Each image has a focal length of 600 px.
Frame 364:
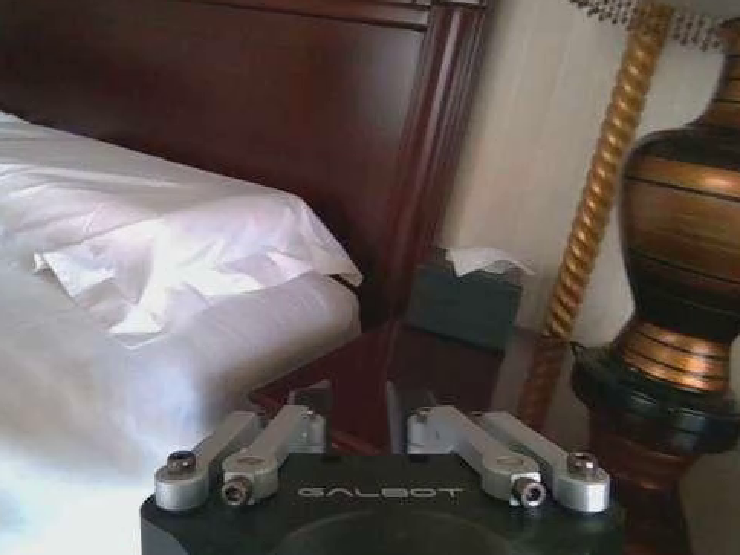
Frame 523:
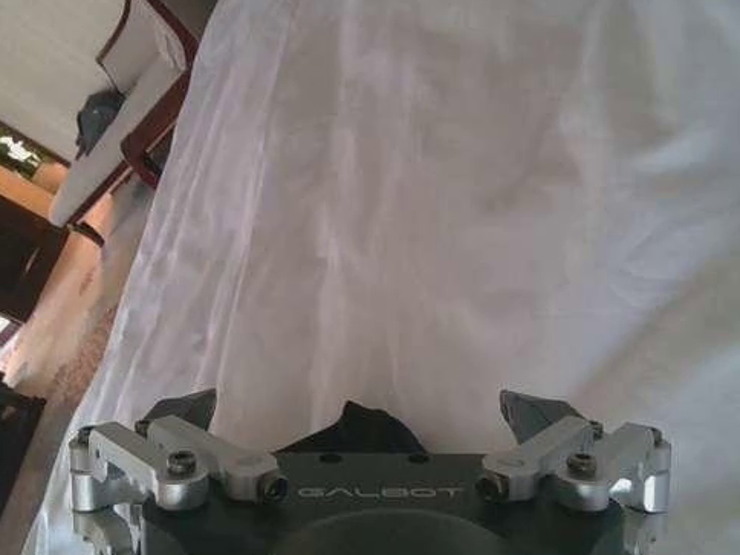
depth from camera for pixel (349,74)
Around 618 mm.
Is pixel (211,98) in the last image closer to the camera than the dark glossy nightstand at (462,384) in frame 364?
No.
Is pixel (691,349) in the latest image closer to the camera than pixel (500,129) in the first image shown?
Yes.
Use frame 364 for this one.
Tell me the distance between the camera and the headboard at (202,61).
Around 1076 mm.
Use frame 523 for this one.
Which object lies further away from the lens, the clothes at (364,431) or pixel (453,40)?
Pixel (453,40).
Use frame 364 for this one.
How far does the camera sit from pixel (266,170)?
Around 1057 mm.
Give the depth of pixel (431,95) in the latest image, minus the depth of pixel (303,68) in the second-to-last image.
-511 mm.
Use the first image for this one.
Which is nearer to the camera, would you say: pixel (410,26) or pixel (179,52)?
Pixel (410,26).
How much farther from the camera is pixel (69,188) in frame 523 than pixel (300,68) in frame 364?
2461 mm.
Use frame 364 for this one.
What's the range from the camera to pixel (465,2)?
Around 836 mm.
